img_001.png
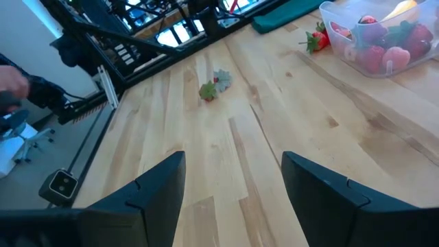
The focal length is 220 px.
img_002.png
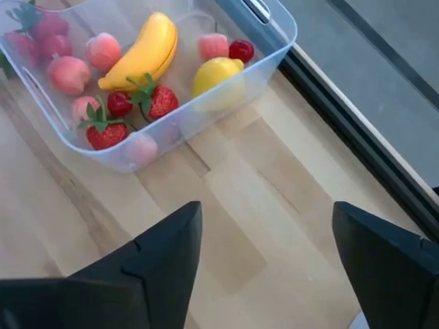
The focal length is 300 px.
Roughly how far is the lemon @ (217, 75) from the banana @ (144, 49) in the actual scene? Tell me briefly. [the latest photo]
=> Estimated: 0.07 m.
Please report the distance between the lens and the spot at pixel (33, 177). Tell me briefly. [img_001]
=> It's about 2.66 m away.
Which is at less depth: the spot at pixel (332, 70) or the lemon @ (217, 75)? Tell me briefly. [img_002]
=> The lemon @ (217, 75), by the look of it.
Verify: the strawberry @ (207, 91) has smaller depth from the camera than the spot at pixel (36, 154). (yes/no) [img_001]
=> yes
